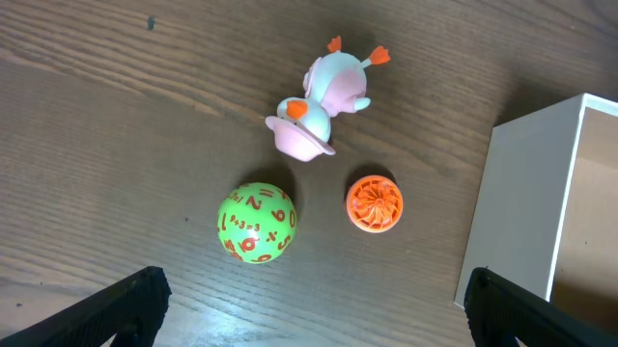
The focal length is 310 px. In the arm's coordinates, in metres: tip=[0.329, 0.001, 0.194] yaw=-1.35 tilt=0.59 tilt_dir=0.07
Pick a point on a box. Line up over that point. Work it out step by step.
Box: at (544, 239)
Where the gripper would land: (289, 241)
Error right in the image ≈ 0.177 m
Error up in the image ≈ 0.005 m
Image right, in the arm's axes = (cos(yaw), sin(yaw)) = (cos(-1.35), sin(-1.35)) = (0.219, -0.976)
Image up, in the arm's axes = (-sin(yaw), cos(yaw)) = (0.976, 0.219)
Move = error right × image right + error up × image up = 0.177 × (0.219, -0.976) + 0.005 × (0.976, 0.219) = (0.044, -0.172) m
Goal = tip + move = (0.329, 0.001) + (0.044, -0.172) = (0.373, -0.171) m
Distance to move = √(0.044² + (-0.172)²) = 0.178 m
Lined up before the move (within 0.02 m)? 0.178 ≥ 0.02, so no
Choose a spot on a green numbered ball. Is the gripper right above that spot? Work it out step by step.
Green numbered ball: at (256, 221)
Where the gripper would land: (289, 241)
Error right in the image ≈ -0.025 m
Error up in the image ≈ 0.016 m
Image right, in the arm's axes = (cos(yaw), sin(yaw)) = (cos(-1.35), sin(-1.35)) = (0.219, -0.976)
Image up, in the arm's axes = (-sin(yaw), cos(yaw)) = (0.976, 0.219)
Move = error right × image right + error up × image up = -0.025 × (0.219, -0.976) + 0.016 × (0.976, 0.219) = (0.010, 0.028) m
Goal = tip + move = (0.329, 0.001) + (0.010, 0.028) = (0.339, 0.029) m
Distance to move = √(0.010² + 0.028²) = 0.030 m
Lined up (within 0.02 m)? 0.030 ≥ 0.02, so no
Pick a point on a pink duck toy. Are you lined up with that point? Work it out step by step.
Pink duck toy: at (335, 78)
Where the gripper would land: (289, 241)
Error right in the image ≈ 0.036 m
Error up in the image ≈ 0.136 m
Image right, in the arm's axes = (cos(yaw), sin(yaw)) = (cos(-1.35), sin(-1.35)) = (0.219, -0.976)
Image up, in the arm's axes = (-sin(yaw), cos(yaw)) = (0.976, 0.219)
Move = error right × image right + error up × image up = 0.036 × (0.219, -0.976) + 0.136 × (0.976, 0.219) = (0.141, -0.005) m
Goal = tip + move = (0.329, 0.001) + (0.141, -0.005) = (0.470, -0.004) m
Distance to move = √(0.141² + (-0.005)²) = 0.141 m
Lined up (within 0.02 m)? 0.141 ≥ 0.02, so no
